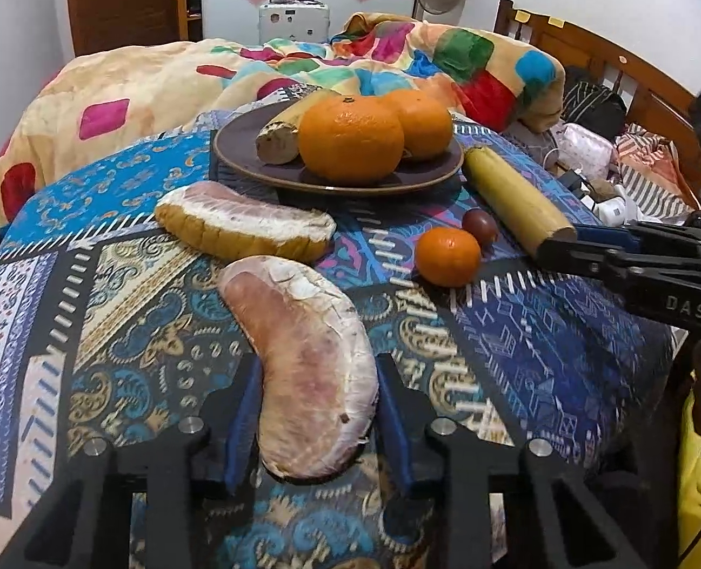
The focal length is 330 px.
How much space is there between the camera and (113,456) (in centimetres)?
5.7

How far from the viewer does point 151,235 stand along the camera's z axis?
0.175 metres

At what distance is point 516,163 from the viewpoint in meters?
0.289

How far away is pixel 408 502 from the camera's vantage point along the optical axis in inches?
3.66

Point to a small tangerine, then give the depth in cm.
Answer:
[448, 255], 14.9 cm

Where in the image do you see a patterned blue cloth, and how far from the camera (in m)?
[113,309], 0.136 m

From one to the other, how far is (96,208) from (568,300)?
1.071ft

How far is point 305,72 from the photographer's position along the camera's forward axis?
0.551 m

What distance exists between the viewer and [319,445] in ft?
0.314

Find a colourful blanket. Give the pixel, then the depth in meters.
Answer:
(453, 55), 0.620 meters

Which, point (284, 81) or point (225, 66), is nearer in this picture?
point (284, 81)

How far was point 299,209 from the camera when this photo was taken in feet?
0.662

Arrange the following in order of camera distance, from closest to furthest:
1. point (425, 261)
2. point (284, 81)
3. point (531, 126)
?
point (425, 261) < point (284, 81) < point (531, 126)

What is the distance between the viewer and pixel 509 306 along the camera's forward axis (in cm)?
16.0

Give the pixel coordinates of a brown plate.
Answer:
[262, 169]

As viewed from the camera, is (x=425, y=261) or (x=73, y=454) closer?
(x=73, y=454)

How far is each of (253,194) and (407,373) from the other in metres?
0.151

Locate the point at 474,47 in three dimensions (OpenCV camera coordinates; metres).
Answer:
(0.297, -0.529, 0.573)

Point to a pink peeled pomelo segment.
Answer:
[307, 341]

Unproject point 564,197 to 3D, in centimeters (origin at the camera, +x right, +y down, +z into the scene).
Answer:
(20.5, -8.0, 26.0)

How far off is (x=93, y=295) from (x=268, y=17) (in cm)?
173.5

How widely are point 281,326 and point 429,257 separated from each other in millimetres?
75
